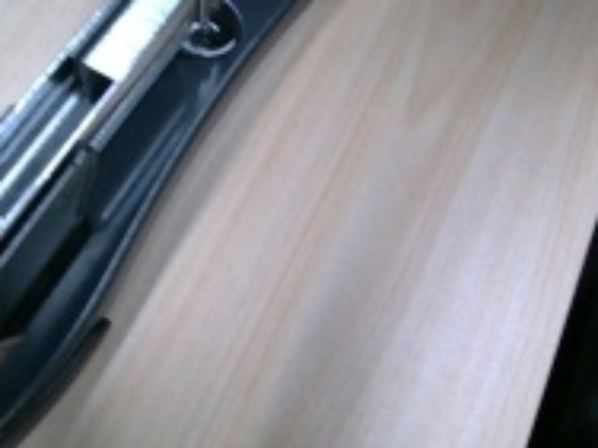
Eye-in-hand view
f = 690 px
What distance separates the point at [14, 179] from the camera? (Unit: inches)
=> The depth is 5.9 inches.
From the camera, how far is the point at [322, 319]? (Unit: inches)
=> Depth: 7.5 inches.
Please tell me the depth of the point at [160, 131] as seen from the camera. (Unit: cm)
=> The depth is 18.9 centimeters.
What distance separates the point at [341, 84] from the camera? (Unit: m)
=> I'd say 0.221 meters.
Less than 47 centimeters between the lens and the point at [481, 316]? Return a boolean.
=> true
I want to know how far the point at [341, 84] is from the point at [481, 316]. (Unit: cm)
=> About 8.4 centimeters apart.
